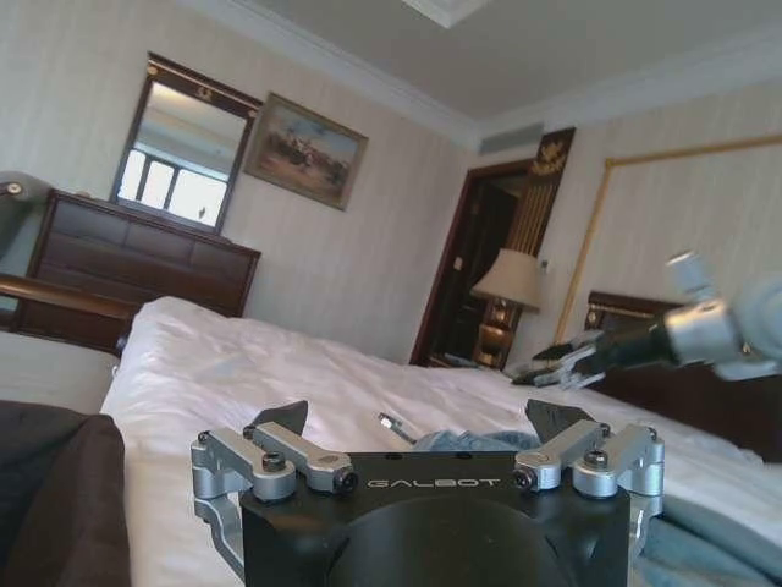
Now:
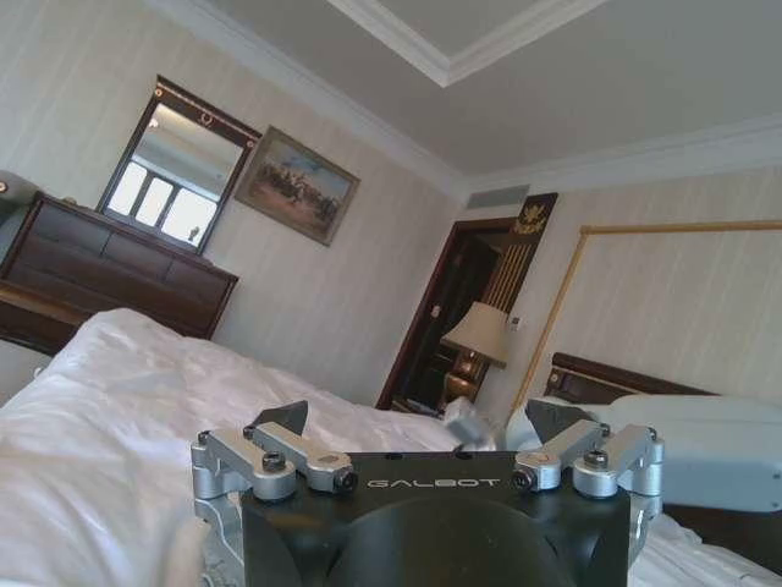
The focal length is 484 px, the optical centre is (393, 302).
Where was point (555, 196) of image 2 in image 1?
[572, 130]
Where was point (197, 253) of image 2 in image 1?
[215, 233]
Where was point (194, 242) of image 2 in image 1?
[209, 222]
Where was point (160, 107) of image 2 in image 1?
[156, 85]
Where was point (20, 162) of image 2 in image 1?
[26, 161]
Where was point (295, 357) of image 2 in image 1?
[324, 325]
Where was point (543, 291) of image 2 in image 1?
[570, 231]
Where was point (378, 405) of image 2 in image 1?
[412, 363]
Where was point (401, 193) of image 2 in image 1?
[410, 147]
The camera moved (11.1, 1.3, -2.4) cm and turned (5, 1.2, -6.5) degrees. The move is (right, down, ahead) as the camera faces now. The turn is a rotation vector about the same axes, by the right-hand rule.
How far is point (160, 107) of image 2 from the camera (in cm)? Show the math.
In image 1: (156, 85)
Lens distortion: small
Without the rotation = (156, 85) rotated by (-5, -1.2, 6.5) degrees = (175, 107)
Shift in x = 175 − 160 = 15 px
Pixels from centre = 175 − 393 = -218 px
Depth = (focal length × move right − pixels from centre × move ahead) / shift = (484 × 11.1 − (-218) × (-2.4)) / 15 = (5372.4 − 523.2) / 15 = 4849.2 / 15 = 323.3 cm
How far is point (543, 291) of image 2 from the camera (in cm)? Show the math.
In image 1: (570, 231)
Lens distortion: small
Without the rotation = (570, 231) rotated by (-5, -1.2, 6.5) degrees = (562, 294)
Shift in x = 562 − 543 = 19 px
Pixels from centre = 562 − 393 = 169 px
Depth = (focal length × move right − pixels from centre × move ahead) / shift = (484 × 11.1 − 169 × (-2.4)) / 19 = (5372.4 − (-405.6)) / 19 = 5778 / 19 = 304.1 cm
